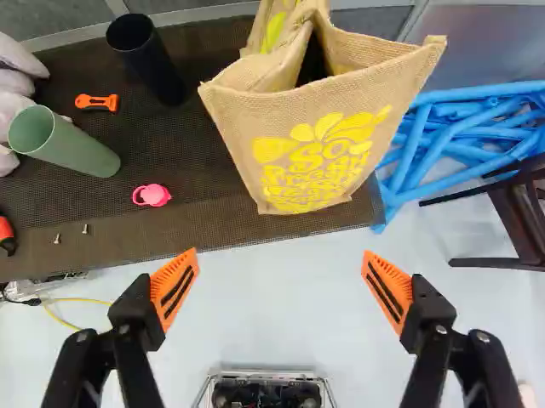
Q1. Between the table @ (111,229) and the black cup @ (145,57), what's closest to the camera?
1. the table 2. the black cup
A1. 2

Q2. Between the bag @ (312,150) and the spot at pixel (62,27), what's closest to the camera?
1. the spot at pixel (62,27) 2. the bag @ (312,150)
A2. 2

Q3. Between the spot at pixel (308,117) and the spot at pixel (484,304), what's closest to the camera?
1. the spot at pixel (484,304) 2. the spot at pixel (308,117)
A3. 2

